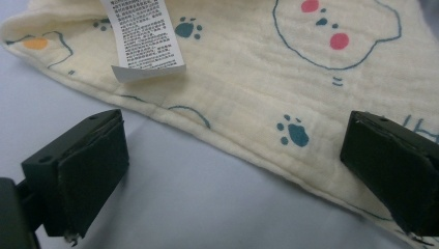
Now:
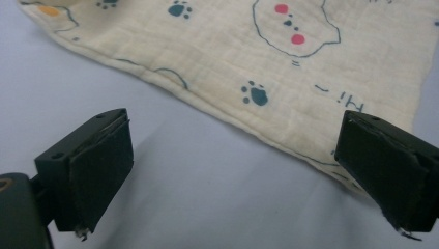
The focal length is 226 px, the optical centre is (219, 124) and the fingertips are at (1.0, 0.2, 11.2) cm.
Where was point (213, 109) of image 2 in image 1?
[244, 151]
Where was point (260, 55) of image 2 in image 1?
[291, 76]
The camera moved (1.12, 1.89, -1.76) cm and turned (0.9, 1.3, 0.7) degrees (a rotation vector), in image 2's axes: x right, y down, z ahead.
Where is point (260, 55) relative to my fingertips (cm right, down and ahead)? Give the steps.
In image 1: (291, 76)
Lens distortion: small
Without the rotation = (291, 76) rotated by (-0.9, -1.3, -0.7) degrees = (285, 79)
Shift in x = 285 - 260 = 25 px
Pixels from centre = 285 - 219 = 66 px
Depth = (focal length × move right - pixels from centre × move ahead) / shift = (226 × 1.12 - 66 × (-1.76)) / 25 = (253.12 - (-116.16)) / 25 = 369.28 / 25 = 14.8 cm
Right of the camera = (x - centre x) × depth / focal length = (260 - 219) × 14.8 / 226 = 2.7 cm
Down from the camera = (y - centre y) × depth / focal length = (55 - 124) × 14.8 / 226 = -4.5 cm
Offset = (right, down, depth) - fingertips = (2.7, -4.5, 14.8) - (1.0, 0.2, 11.2) = (1.7, -4.7, 3.6) cm
Would the fingertips close on that exact spot? no
